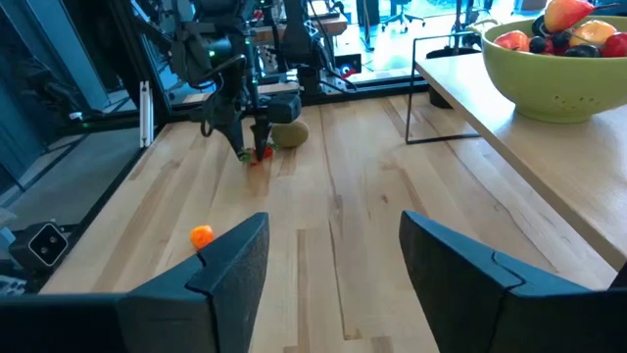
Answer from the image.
far object the brown kiwi seen at (292, 132) vs the spot at (273, 213):
The brown kiwi seen at (292, 132)
the spot at (273, 213) / the brown kiwi seen at (292, 132) distance:
19 cm
farthest of the spot at (402, 125) and the spot at (293, 302):
The spot at (402, 125)
3D dist the spot at (417, 162) to the spot at (293, 302):
31 cm
distance between the spot at (348, 61) and the spot at (484, 168):
217 cm
